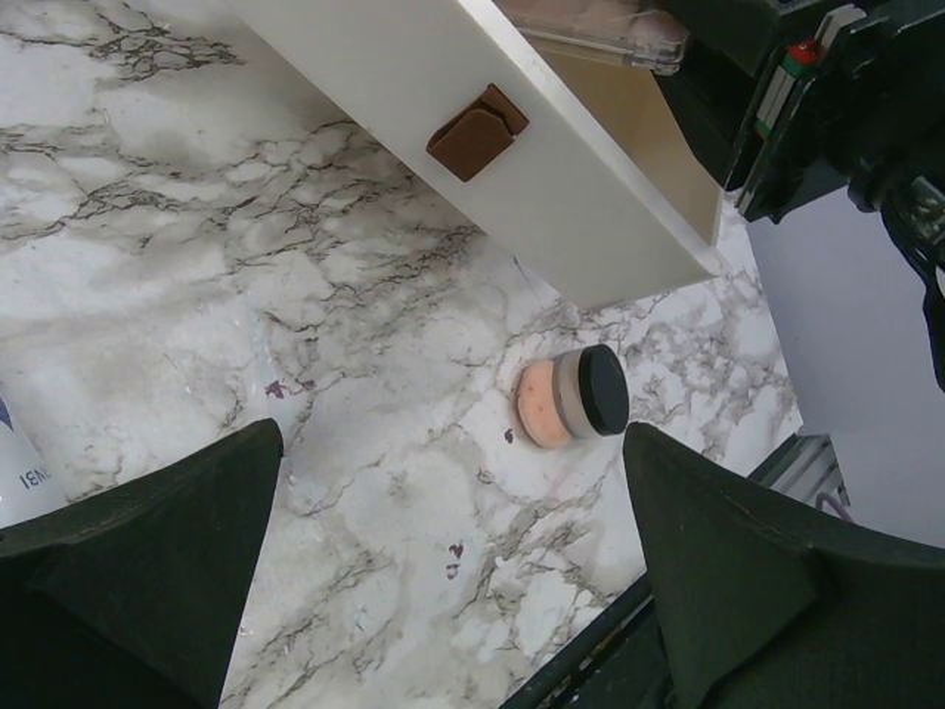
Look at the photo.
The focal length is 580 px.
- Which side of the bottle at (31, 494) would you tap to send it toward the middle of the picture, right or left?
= left
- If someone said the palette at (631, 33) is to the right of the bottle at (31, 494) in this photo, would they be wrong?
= no
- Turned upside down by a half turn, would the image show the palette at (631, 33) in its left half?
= yes
